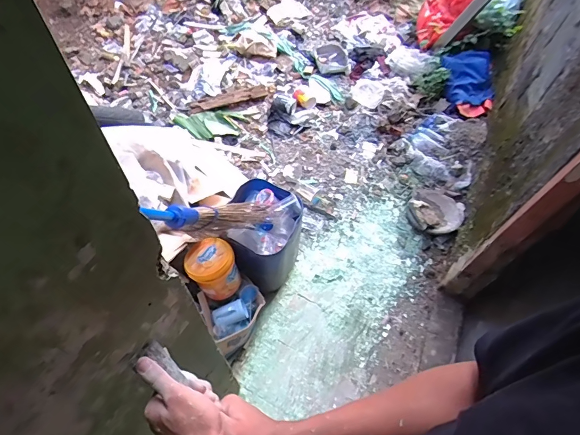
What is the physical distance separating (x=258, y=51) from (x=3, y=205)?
2.40 m

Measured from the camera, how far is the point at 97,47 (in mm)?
2459

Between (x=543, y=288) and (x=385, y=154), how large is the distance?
96.1cm

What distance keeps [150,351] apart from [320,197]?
151.6cm

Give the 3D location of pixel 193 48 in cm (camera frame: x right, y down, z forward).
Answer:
(-61.8, -108.6, 245.3)

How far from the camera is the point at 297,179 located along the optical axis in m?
1.96

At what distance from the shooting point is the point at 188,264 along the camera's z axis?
128.9 centimetres

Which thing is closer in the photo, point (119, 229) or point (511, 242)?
point (119, 229)

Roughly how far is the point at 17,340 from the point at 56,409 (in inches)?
4.54

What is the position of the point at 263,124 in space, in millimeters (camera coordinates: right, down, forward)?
(-148, -512, 2102)

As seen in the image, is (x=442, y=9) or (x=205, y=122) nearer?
(x=205, y=122)

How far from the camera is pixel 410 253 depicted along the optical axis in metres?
1.73

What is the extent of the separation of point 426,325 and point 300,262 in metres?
0.58

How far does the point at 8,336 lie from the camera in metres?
0.24

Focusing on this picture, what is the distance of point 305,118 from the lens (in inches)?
83.59

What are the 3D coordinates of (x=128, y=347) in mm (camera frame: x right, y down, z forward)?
(-170, 137, 401)

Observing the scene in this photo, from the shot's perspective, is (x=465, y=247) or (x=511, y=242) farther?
(x=465, y=247)

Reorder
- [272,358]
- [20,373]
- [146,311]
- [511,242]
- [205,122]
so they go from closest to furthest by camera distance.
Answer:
1. [20,373]
2. [146,311]
3. [511,242]
4. [272,358]
5. [205,122]

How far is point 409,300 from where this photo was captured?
161.8 centimetres

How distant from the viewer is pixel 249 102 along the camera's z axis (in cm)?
221.6

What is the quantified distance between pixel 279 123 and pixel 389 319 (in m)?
1.17

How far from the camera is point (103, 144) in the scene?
0.24m

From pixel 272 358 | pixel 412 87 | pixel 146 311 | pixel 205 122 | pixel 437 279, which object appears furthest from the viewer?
pixel 412 87
